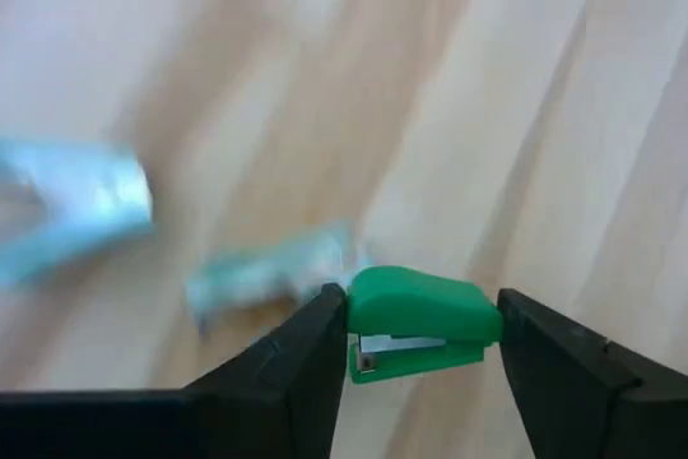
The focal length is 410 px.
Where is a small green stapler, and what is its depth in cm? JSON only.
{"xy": [421, 324], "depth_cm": 9.8}
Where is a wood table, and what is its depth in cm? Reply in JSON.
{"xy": [637, 152], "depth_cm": 22.0}
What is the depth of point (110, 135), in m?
0.162
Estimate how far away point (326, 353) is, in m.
0.082
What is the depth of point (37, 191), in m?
0.148
